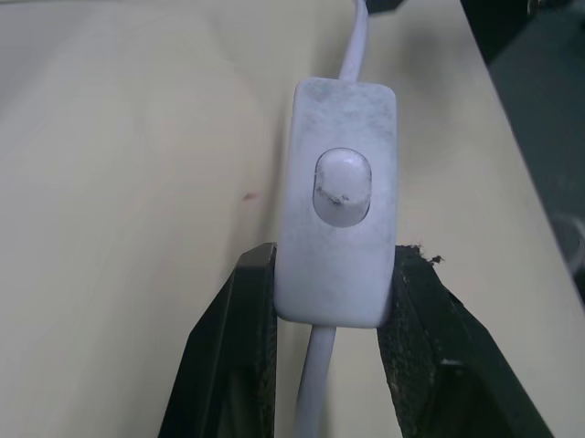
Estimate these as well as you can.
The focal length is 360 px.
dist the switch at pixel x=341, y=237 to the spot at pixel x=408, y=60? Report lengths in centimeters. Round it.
23 centimeters

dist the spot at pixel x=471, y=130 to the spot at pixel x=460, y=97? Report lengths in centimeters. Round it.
3 centimeters

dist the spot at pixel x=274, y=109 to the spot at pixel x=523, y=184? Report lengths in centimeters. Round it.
15 centimeters

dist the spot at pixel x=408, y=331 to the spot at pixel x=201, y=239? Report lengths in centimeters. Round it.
12 centimeters

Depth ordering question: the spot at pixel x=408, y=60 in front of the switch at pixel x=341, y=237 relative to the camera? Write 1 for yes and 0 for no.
0

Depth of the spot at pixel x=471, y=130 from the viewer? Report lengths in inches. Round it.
9 inches

